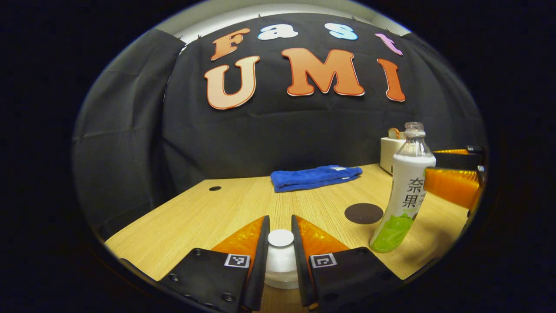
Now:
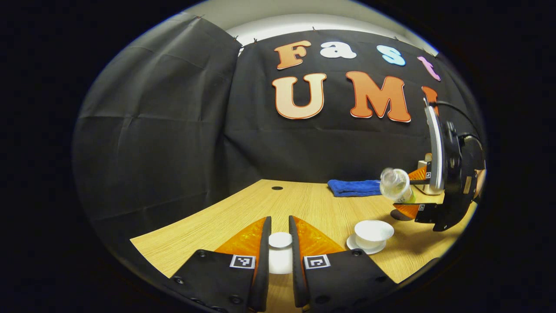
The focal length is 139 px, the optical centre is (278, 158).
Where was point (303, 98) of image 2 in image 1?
[234, 84]
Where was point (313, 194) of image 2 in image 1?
[252, 192]
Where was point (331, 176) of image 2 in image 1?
[277, 167]
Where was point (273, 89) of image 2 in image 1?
[205, 81]
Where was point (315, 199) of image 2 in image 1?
[250, 198]
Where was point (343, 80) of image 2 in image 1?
[279, 58]
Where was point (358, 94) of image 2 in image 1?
[296, 71]
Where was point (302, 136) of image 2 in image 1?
[234, 126]
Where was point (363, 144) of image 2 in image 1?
[306, 126]
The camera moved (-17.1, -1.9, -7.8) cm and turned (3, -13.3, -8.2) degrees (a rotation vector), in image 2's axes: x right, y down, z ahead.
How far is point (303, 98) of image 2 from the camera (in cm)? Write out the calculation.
Same point in image 1: (234, 84)
Lens distortion: too large to triangulate
Depth by eye ≈ 73.9 cm
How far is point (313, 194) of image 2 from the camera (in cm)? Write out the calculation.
Same point in image 1: (252, 192)
Lens distortion: too large to triangulate
Depth by eye ≈ 62.2 cm
